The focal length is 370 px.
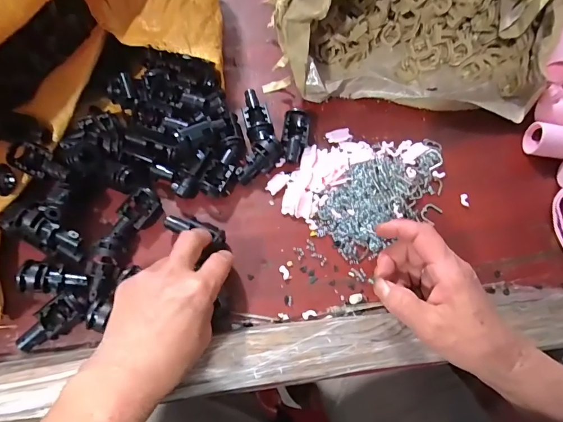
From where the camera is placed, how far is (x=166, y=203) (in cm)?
34.9

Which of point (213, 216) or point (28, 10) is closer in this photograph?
point (28, 10)

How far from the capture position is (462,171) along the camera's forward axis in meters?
0.367

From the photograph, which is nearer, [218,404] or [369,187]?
[369,187]

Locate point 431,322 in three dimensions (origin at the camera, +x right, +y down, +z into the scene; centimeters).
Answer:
(10.2, 7.6, 25.1)

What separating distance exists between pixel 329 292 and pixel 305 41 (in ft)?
0.747

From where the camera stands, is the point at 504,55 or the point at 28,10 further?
the point at 504,55

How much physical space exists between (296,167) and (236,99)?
0.335 feet

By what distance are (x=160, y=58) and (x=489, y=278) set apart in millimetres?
379

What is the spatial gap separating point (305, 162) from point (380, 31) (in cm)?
17.5

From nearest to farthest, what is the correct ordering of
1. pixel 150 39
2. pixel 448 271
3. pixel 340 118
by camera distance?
pixel 448 271, pixel 150 39, pixel 340 118

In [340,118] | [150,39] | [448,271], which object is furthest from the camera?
[340,118]

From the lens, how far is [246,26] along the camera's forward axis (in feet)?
1.401

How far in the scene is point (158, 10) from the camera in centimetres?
35.0

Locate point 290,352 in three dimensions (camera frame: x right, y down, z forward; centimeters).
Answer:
(0.7, 11.2, 29.2)

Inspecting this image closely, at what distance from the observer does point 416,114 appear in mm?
393

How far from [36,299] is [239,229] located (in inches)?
7.21

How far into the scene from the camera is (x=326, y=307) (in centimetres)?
32.2

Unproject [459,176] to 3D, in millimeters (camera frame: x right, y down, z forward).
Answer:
(177, -34, 365)

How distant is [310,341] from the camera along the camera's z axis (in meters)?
0.294

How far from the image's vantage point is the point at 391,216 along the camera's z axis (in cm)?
34.4

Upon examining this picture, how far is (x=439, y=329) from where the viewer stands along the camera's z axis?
0.248 meters

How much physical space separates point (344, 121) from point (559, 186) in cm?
21.9
